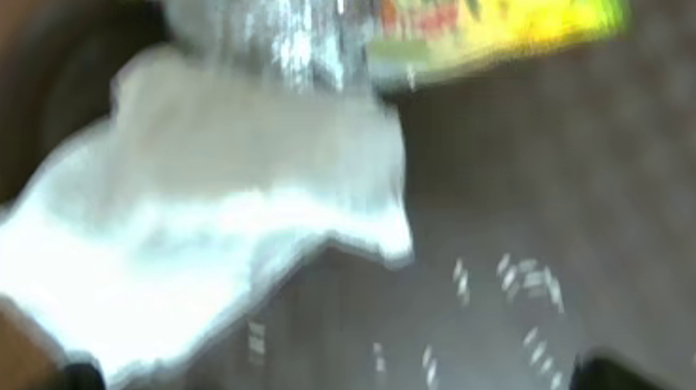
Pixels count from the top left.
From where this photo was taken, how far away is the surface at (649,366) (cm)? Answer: 19.2
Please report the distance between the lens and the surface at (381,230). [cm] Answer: 18.7
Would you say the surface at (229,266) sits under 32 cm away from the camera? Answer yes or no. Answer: yes
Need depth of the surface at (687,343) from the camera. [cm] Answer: 19.2
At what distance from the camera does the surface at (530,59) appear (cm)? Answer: 19.4
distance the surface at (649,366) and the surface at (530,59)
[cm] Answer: 10.3
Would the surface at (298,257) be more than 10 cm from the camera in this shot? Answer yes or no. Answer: yes
